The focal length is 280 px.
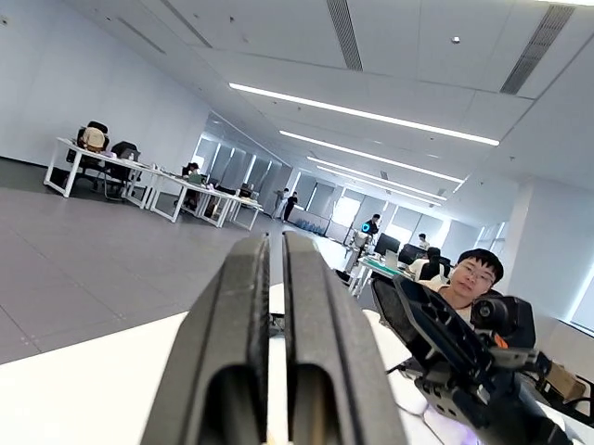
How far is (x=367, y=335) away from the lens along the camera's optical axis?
6.0 cm

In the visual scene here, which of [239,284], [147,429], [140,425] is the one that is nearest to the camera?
[147,429]

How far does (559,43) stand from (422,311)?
2612 mm

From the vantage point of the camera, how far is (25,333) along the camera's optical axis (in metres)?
1.359

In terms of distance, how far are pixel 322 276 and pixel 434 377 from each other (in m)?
0.195

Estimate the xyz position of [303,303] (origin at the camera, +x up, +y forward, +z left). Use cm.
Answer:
(-1.6, 6.3, -0.2)

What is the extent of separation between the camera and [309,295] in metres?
0.065

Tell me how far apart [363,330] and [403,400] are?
725 millimetres

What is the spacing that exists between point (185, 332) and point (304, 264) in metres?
0.032

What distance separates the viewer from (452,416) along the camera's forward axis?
205 mm

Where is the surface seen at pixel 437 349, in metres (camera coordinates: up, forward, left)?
(-0.084, 0.201, -0.104)

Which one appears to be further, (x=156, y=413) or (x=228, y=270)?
(x=228, y=270)

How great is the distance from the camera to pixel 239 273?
7.2 centimetres

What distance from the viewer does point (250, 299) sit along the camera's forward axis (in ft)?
0.214

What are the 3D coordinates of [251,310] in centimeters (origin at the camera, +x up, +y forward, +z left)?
(-1.8, 6.3, 0.9)

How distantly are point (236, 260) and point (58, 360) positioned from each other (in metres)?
0.553

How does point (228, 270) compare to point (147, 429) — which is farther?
point (228, 270)

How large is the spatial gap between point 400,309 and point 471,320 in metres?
0.059

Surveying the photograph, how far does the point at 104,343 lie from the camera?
0.523m

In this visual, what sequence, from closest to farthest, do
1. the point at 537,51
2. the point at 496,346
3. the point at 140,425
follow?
the point at 496,346
the point at 140,425
the point at 537,51

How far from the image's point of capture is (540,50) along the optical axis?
6.184ft

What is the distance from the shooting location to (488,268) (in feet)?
3.799

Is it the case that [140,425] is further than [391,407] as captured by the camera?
Yes
